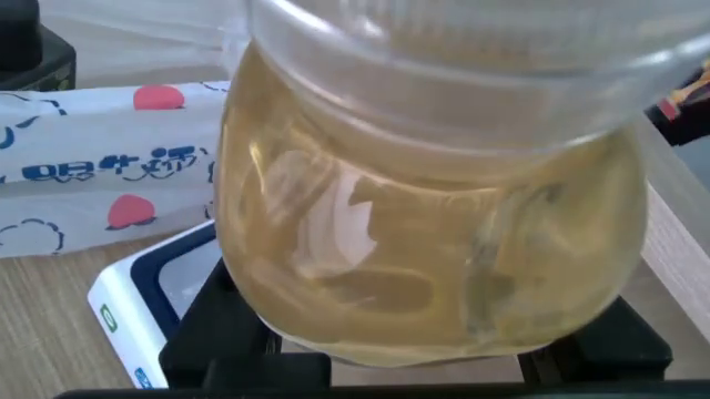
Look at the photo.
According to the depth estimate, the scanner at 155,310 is 0.217m from the camera.
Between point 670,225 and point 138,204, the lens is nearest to point 670,225.
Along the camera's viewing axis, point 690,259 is 0.198m out.
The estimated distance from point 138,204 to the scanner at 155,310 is 0.075m.
